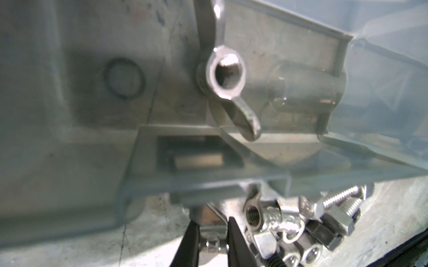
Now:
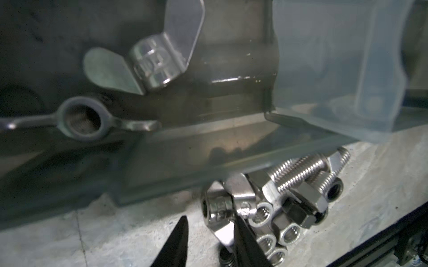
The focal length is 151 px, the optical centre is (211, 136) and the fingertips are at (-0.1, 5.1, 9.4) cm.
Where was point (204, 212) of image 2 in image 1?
[249, 221]
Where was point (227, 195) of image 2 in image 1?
[276, 206]
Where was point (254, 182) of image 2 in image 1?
[303, 197]
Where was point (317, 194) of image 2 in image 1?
[348, 218]
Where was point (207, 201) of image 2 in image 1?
[260, 210]
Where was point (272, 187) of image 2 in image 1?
[321, 205]
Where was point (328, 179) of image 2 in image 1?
[355, 205]
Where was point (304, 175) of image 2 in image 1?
[338, 198]
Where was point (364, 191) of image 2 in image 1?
[367, 222]
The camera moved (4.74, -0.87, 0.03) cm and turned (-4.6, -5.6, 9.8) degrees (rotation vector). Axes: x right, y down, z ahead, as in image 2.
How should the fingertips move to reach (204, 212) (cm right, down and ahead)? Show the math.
In image 1: (249, 221)
Lens distortion: small
With the camera's turn undone = (249, 221) rotated by (4.6, 5.6, -9.8) degrees = (276, 200)
Parallax in x = 276 - 204 = 72 px
Pixels from centre = 276 - 211 = 65 px
Depth = (focal length * move right - pixels from centre * move ahead) / parallax = (151 * 4.74 - 65 * 0.03) / 72 = (715.74 - 1.95) / 72 = 713.79 / 72 = 9.9 cm
Right of the camera ≈ -0.5 cm
Down from the camera ≈ 4.7 cm
From the fingertips = (right, down, depth) - fingertips = (-0.5, 4.7, 9.9) - (-0.1, 5.1, 9.4) = (-0.4, -0.4, 0.5) cm
Between the fingers? maybe
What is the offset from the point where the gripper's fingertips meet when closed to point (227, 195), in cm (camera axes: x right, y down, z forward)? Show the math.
In image 1: (276, 206)
Lens distortion: small
With the camera's turn undone = (276, 206) rotated by (4.6, 5.6, -9.8) degrees = (302, 182)
Parallax in x = 302 - 227 = 75 px
Pixels from centre = 302 - 211 = 91 px
Depth = (focal length * move right - pixels from centre * move ahead) / parallax = (151 * 4.74 - 91 * 0.03) / 75 = (715.74 - 2.73) / 75 = 713.01 / 75 = 9.5 cm
Right of the camera ≈ 1.1 cm
Down from the camera ≈ 3.5 cm
From the fingertips = (right, down, depth) - fingertips = (1.1, 3.5, 9.5) - (-0.1, 5.1, 9.4) = (1.2, -1.6, 0.1) cm
Between the fingers? maybe
